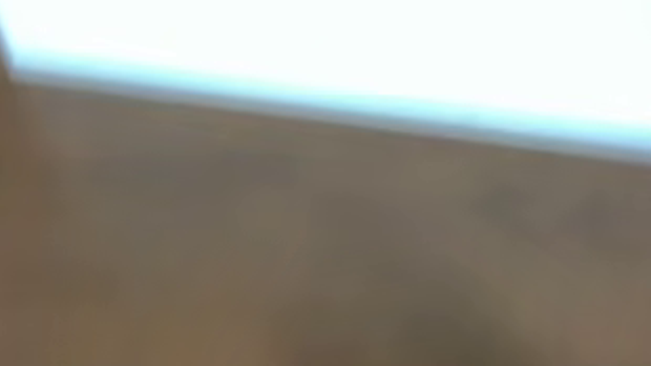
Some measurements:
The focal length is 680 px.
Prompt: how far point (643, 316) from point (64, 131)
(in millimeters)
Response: My estimate is 562 mm.

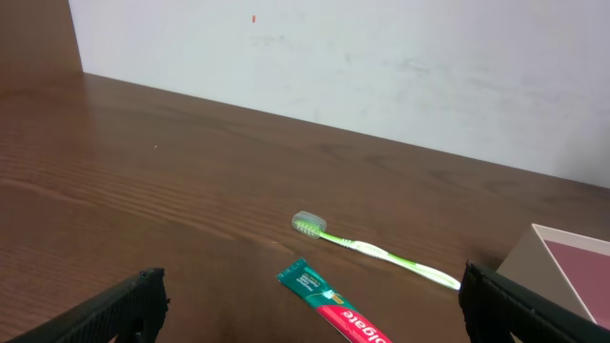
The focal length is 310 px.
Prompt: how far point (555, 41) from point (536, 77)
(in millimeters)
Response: My estimate is 58 mm.

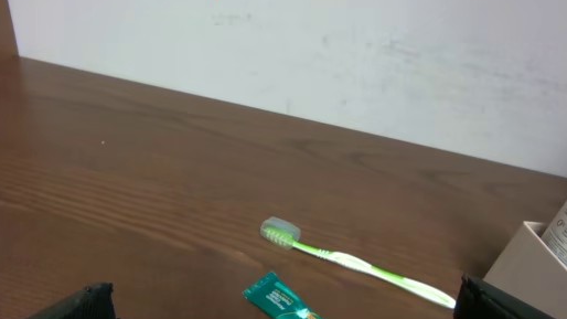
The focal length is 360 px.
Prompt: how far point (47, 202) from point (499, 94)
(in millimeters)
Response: My estimate is 626 mm.

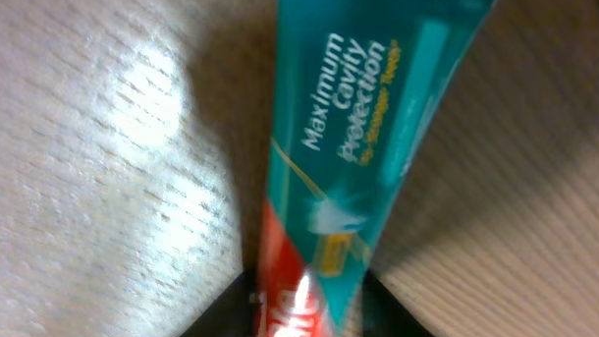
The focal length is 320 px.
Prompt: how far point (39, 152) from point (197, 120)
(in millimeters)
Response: My estimate is 36 mm.

